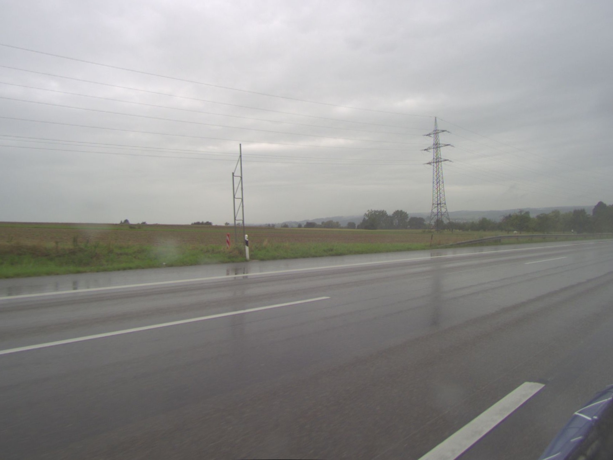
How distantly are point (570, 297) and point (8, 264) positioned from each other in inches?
627

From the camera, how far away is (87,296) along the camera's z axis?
301 inches

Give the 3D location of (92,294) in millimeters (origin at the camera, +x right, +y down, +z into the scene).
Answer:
(-4508, 1309, 7743)

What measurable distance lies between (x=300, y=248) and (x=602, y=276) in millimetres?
12429

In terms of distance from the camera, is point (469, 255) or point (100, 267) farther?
point (469, 255)

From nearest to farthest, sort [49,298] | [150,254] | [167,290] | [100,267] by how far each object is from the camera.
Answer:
1. [49,298]
2. [167,290]
3. [100,267]
4. [150,254]

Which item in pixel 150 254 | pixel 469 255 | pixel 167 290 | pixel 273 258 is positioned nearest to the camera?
pixel 167 290

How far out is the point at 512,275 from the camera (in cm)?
1179

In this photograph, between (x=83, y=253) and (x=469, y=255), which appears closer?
(x=83, y=253)

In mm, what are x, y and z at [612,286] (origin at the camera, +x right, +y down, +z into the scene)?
(7531, 1345, 9933)

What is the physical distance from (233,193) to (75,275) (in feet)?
26.3

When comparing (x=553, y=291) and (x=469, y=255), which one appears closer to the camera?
(x=553, y=291)

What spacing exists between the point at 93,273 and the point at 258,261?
6346 mm

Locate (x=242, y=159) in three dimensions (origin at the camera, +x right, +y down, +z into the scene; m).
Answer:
(-3.05, -3.22, 17.83)

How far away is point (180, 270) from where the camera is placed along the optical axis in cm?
1211

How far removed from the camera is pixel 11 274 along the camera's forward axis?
10.3m

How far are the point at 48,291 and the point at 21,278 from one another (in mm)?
2971

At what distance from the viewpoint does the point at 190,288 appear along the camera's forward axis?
28.4 feet

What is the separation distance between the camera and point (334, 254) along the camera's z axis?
19418 millimetres

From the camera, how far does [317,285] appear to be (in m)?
9.60

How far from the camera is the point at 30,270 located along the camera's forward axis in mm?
10834

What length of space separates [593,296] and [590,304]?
130 centimetres

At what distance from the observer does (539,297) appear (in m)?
8.48
